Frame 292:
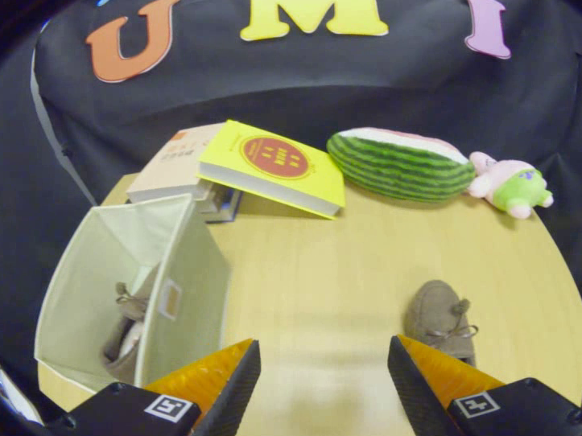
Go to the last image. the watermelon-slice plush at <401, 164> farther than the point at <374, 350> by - 12.9 centimetres
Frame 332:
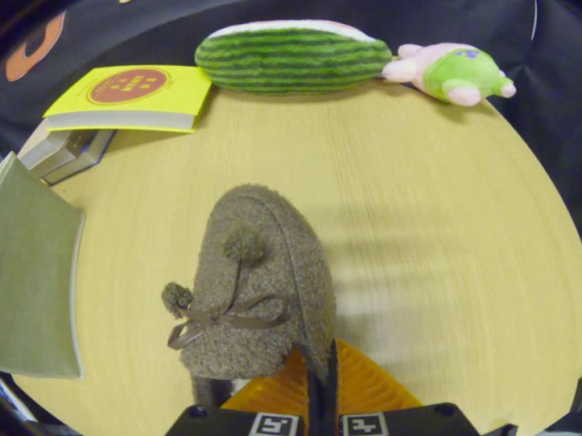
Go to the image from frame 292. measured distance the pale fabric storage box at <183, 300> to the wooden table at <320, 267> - 21.8 centimetres
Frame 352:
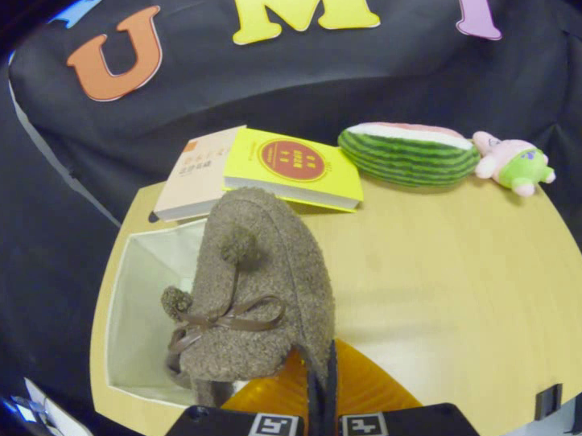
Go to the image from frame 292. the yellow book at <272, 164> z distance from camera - 44.8 centimetres
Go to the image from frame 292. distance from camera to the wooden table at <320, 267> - 38.5 centimetres
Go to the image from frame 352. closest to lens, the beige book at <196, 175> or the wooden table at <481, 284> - The wooden table
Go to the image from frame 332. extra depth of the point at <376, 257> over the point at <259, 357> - 11.6 centimetres
